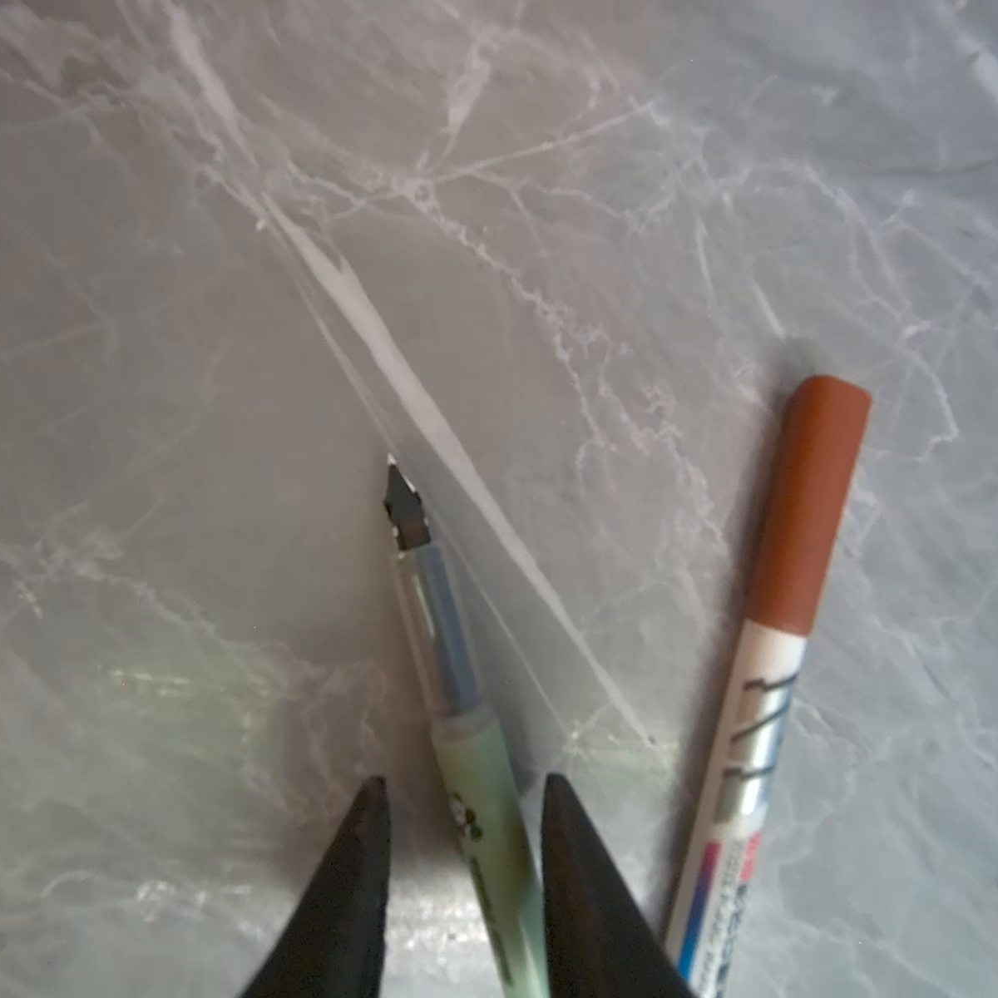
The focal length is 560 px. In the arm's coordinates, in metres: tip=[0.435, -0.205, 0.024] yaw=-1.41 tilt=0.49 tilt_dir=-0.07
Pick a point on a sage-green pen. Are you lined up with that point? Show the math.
Sage-green pen: pixel (495, 845)
Spot straight below the gripper: (470, 806)
Error right in the picture ≈ 0.003 m
Error up in the picture ≈ -0.005 m
Picture right, in the arm's axes = (cos(yaw), sin(yaw)) = (cos(-1.41), sin(-1.41)) = (0.160, -0.987)
Picture up, in the arm's axes = (-sin(yaw), cos(yaw)) = (0.987, 0.160)
Move = error right * picture right + error up * picture up = 0.003 * (0.160, -0.987) + (-0.005) * (0.987, 0.160) = (-0.004, -0.004) m
Target = tip + move = (0.435, -0.205) + (-0.004, -0.004) = (0.431, -0.209) m
Length of the move = sqrt((-0.004)^2 + (-0.004)^2) = 0.006 m
Lined up (within 0.02 m)? 0.006 < 0.02, so yes
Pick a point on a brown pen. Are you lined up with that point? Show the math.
Brown pen: pixel (766, 681)
Spot straight below the gripper: (470, 806)
Error right in the picture ≈ 0.051 m
Error up in the picture ≈ 0.019 m
Picture right, in the arm's axes = (cos(yaw), sin(yaw)) = (cos(-1.41), sin(-1.41)) = (0.160, -0.987)
Picture up, in the arm's axes = (-sin(yaw), cos(yaw)) = (0.987, 0.160)
Move = error right * picture right + error up * picture up = 0.051 * (0.160, -0.987) + 0.019 * (0.987, 0.160) = (0.027, -0.047) m
Target = tip + move = (0.435, -0.205) + (0.027, -0.047) = (0.462, -0.252) m
Length of the move = sqrt(0.027^2 + (-0.047)^2) = 0.054 m
Lined up (within 0.02 m)? 0.054 >= 0.02, so no
